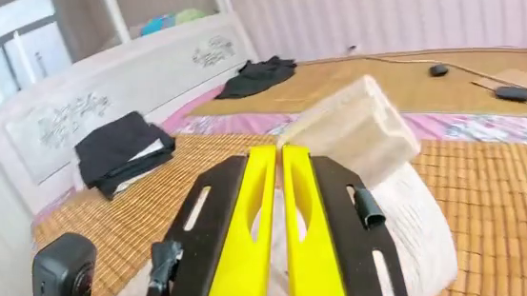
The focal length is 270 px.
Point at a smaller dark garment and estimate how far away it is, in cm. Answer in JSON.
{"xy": [253, 78], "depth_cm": 160.0}
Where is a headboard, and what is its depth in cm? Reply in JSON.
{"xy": [34, 135], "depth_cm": 92.3}
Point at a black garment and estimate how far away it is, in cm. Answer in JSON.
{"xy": [108, 154], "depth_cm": 79.6}
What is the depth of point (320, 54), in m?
1.772
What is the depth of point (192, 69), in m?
1.601
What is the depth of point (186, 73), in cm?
156.0
